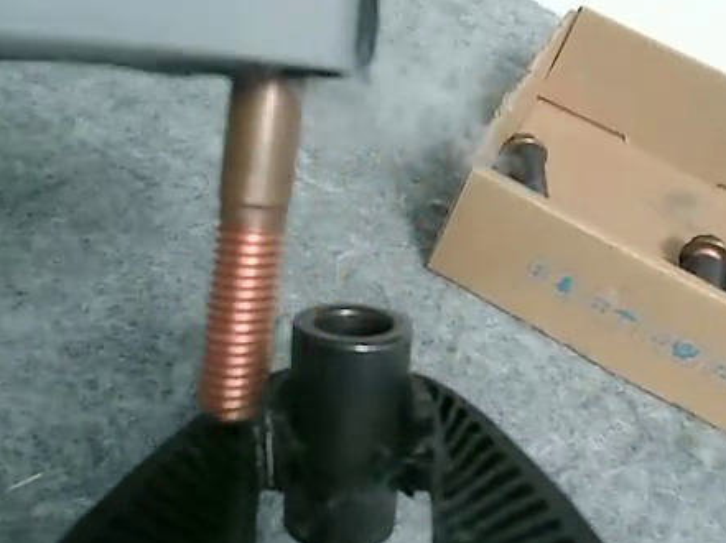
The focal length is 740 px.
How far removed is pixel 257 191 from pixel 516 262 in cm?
17.1

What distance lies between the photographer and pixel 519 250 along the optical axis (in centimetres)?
25.0

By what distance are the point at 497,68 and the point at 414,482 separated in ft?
1.042

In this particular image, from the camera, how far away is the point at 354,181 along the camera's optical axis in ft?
0.980

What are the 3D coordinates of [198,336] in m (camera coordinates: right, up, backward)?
(-0.051, -0.020, -0.233)

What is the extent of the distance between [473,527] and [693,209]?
29.4cm

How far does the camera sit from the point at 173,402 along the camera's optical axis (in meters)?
0.216

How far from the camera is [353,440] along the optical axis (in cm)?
10.3

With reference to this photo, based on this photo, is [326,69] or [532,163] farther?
[532,163]

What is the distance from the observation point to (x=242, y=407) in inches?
4.00

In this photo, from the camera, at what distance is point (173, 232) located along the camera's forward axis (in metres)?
0.258

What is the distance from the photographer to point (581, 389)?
25.7cm

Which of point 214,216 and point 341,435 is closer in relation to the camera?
point 341,435

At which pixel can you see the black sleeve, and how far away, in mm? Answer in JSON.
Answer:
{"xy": [344, 415], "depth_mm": 103}

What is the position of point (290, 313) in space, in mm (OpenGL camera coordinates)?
(-24, -14, -247)

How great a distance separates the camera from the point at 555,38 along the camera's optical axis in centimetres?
31.9

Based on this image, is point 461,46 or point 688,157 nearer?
point 688,157

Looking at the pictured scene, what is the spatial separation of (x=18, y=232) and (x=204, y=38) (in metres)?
0.203
